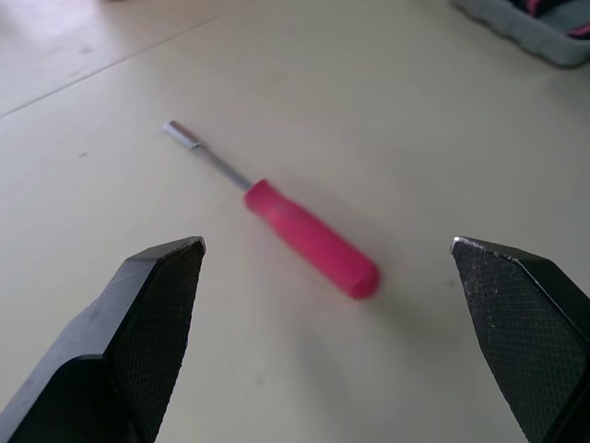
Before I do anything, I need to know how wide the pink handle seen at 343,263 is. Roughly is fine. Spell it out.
twenty-one millimetres

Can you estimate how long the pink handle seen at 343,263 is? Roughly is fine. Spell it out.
eighty-seven millimetres

